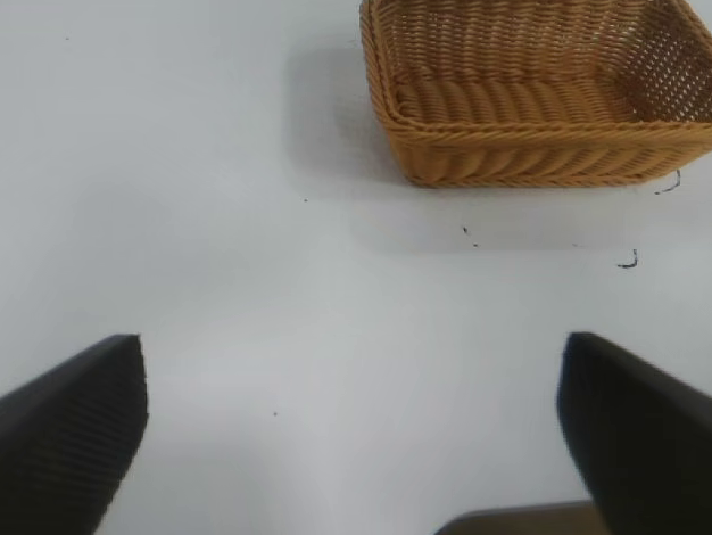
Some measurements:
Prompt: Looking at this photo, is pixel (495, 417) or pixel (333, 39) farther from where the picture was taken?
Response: Pixel (333, 39)

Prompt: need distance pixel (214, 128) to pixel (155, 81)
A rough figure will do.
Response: 8 centimeters

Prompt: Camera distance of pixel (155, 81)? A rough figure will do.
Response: 48 centimeters

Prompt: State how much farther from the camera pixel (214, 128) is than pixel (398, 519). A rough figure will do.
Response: 15 centimeters

